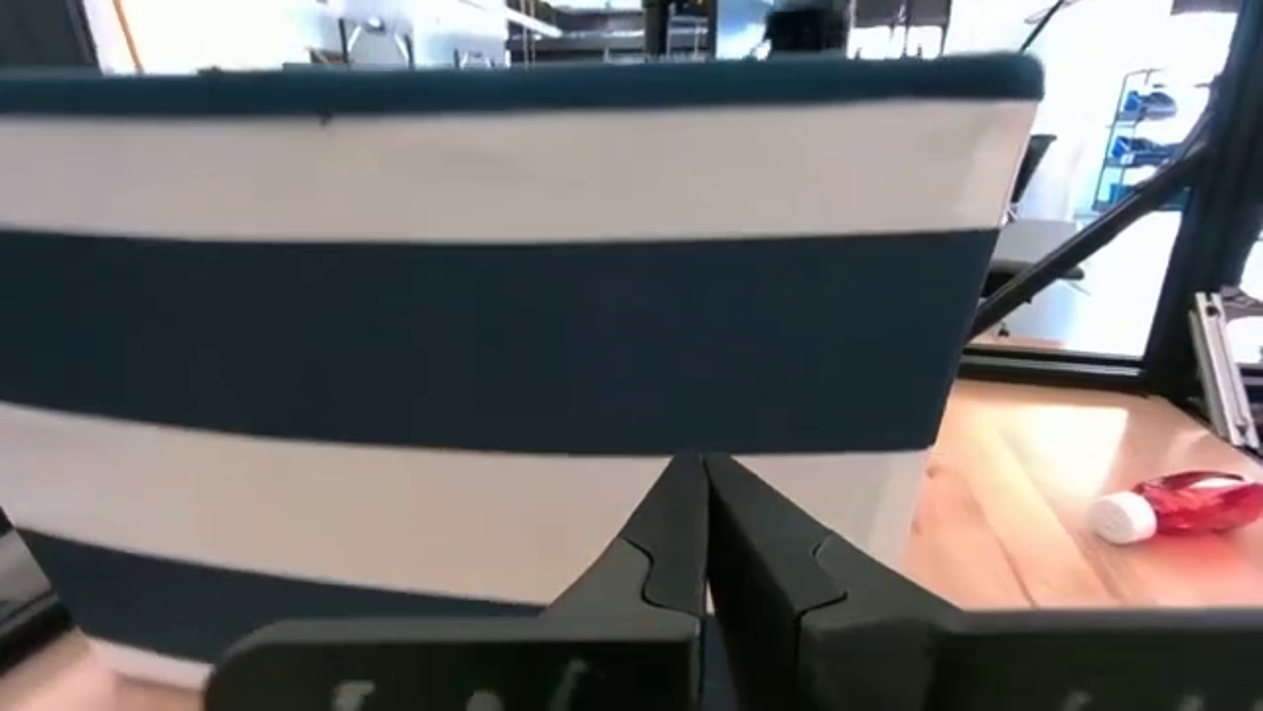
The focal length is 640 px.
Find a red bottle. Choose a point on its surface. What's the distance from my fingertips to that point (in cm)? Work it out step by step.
Where the fingertips would meet: at (695, 474), depth ≈ 11.0 cm
Red bottle: at (1190, 502), depth ≈ 39.3 cm
Ahead = object depth - fingertip depth = 39.3 - 11.0 = 28.3 cm
Right of the fingertips ≈ 33.5 cm
Down from the fingertips ≈ 6.8 cm
Straight-line distance = √(ahead² + right² + down²) = √(28.3² + 33.5² + 6.8²) = 44.4 cm
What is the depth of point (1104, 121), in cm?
330.1
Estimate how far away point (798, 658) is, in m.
0.06
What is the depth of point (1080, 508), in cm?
43.1
